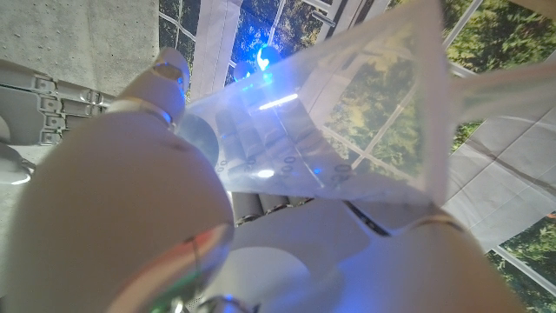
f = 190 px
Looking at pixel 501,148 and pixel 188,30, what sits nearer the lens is pixel 501,148.
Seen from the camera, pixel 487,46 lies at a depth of 29.6 cm.
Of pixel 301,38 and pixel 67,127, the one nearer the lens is pixel 67,127.
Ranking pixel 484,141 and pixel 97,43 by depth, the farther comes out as pixel 97,43.
